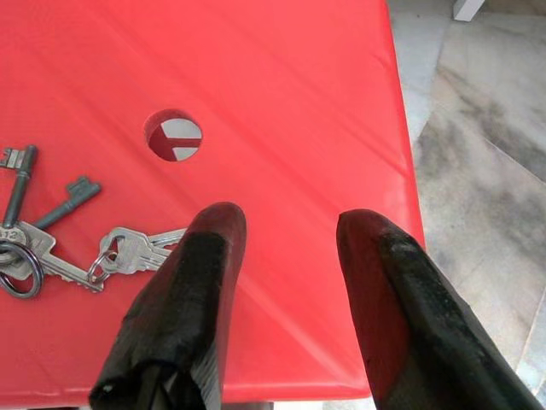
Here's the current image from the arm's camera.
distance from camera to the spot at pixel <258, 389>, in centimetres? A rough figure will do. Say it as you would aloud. fifteen centimetres
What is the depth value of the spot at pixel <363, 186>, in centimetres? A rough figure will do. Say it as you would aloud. eighteen centimetres
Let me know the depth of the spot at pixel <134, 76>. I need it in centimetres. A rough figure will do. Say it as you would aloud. twenty centimetres
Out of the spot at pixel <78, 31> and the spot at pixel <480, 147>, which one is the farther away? the spot at pixel <480, 147>
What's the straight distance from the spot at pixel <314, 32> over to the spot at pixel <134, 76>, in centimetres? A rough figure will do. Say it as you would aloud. eleven centimetres
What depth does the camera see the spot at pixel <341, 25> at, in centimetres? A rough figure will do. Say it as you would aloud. twenty-two centimetres
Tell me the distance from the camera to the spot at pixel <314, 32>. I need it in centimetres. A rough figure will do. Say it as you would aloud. twenty-one centimetres
